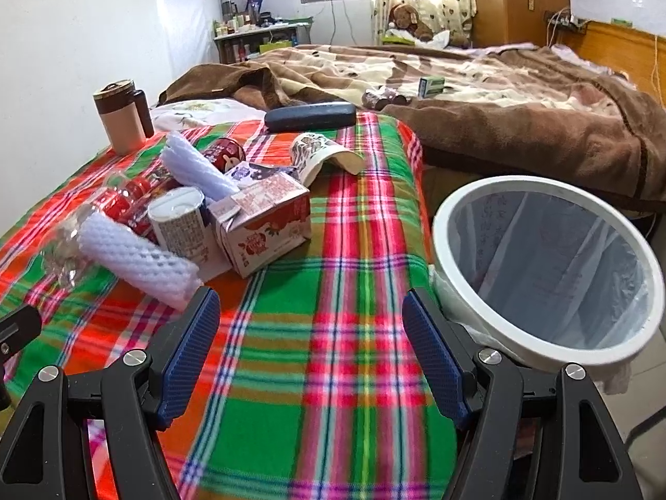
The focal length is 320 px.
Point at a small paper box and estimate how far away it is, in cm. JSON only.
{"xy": [262, 222], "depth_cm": 22.2}
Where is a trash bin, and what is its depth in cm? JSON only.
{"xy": [549, 276], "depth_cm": 29.9}
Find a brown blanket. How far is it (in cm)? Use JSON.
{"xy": [514, 111], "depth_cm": 60.8}
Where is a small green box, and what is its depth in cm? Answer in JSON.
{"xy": [430, 83], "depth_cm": 81.7}
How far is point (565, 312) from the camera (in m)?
0.28
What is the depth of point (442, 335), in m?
0.08
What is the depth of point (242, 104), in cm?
93.4
